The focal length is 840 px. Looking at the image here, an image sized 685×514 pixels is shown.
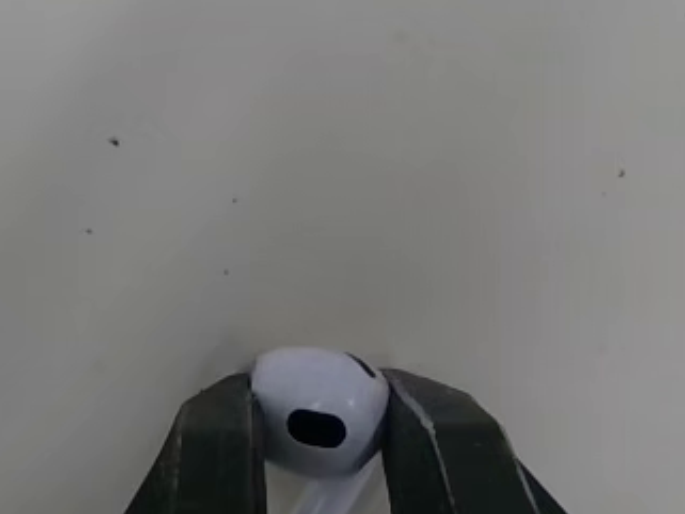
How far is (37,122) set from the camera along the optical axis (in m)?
0.098

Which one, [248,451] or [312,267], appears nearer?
[248,451]

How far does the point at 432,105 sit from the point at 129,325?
4.7 cm

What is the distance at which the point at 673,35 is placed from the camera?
0.104 meters

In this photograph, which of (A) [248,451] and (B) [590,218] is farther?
(B) [590,218]

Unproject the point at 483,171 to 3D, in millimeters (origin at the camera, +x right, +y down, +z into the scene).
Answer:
(17, -10, 106)

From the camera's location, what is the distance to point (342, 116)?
10.2 centimetres

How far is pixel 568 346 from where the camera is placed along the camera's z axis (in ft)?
0.373

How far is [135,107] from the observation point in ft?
0.325

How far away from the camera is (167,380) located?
109mm

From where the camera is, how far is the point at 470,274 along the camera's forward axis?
0.109 metres

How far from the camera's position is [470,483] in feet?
0.240

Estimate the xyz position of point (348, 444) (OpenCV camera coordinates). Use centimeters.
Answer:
(0.1, 2.1, 9.2)

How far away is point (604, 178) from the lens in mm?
108

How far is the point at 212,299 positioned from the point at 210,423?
30mm

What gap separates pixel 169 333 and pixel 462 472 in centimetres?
4.8

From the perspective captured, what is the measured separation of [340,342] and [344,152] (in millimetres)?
25

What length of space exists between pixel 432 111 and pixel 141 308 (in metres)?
0.044

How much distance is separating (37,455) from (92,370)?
0.050ft

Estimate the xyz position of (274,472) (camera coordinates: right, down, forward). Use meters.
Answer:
(-0.009, 0.027, 0.103)
